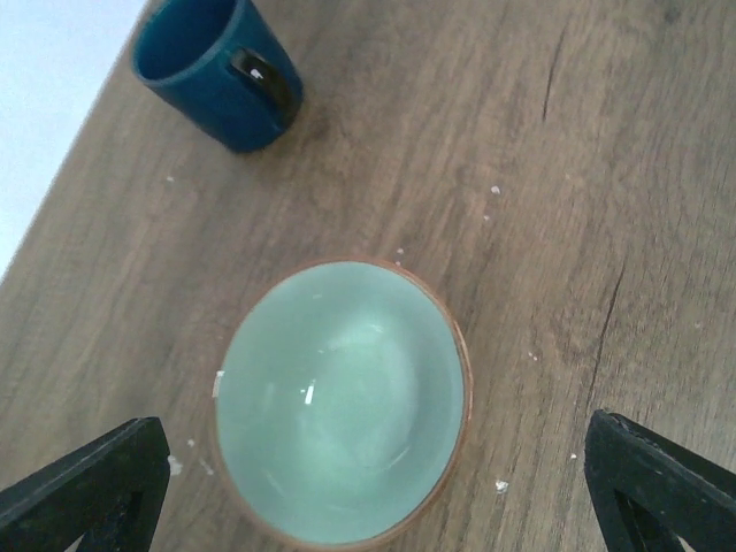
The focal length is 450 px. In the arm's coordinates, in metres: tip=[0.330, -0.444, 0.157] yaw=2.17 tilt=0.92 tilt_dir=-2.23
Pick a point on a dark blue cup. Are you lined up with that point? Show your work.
Dark blue cup: pixel (211, 56)
Where the gripper would land if lowered vertically: (488, 465)
Offset right in the picture ≈ -0.119 m
Offset up in the picture ≈ 0.222 m
Picture right, in the arm's axes = (cos(yaw), sin(yaw)) = (cos(2.17), sin(2.17)) = (-0.564, 0.826)
Picture up, in the arm's axes = (-sin(yaw), cos(yaw)) = (-0.826, -0.564)
Move = offset right × picture right + offset up × picture up = -0.119 × (-0.564, 0.826) + 0.222 × (-0.826, -0.564) = (-0.116, -0.224) m
New position = tip + move = (0.330, -0.444) + (-0.116, -0.224) = (0.214, -0.668) m
Distance to move = √((-0.116)² + (-0.224)²) = 0.252 m
Lined up (within 0.02 m)? 0.252 ≥ 0.02, so no
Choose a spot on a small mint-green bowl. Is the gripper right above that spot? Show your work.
Small mint-green bowl: pixel (343, 401)
Where the gripper would land if lowered vertically: (488, 465)
Offset right in the picture ≈ -0.067 m
Offset up in the picture ≈ 0.031 m
Picture right, in the arm's axes = (cos(yaw), sin(yaw)) = (cos(2.17), sin(2.17)) = (-0.564, 0.826)
Picture up, in the arm's axes = (-sin(yaw), cos(yaw)) = (-0.826, -0.564)
Move = offset right × picture right + offset up × picture up = -0.067 × (-0.564, 0.826) + 0.031 × (-0.826, -0.564) = (0.012, -0.073) m
New position = tip + move = (0.330, -0.444) + (0.012, -0.073) = (0.342, -0.517) m
Distance to move = √(0.012² + (-0.073)²) = 0.074 m
Lined up (within 0.02 m)? 0.074 ≥ 0.02, so no
